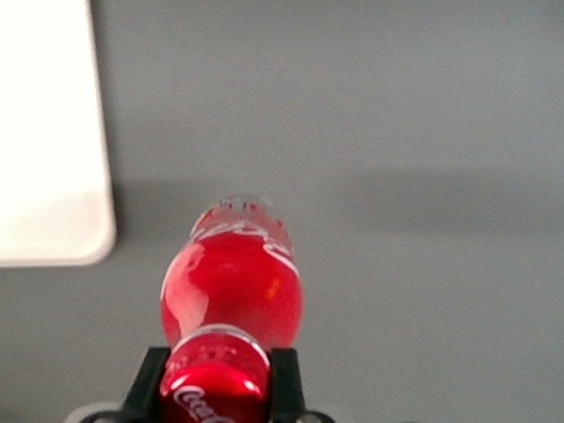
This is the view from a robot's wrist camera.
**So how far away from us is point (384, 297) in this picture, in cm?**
Roughly 51.1 cm

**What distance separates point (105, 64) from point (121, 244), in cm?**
Roughly 15.4 cm

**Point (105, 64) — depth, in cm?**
Roughly 42.9 cm

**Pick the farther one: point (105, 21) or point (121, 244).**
Point (121, 244)

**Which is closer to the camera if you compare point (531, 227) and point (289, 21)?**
Point (289, 21)

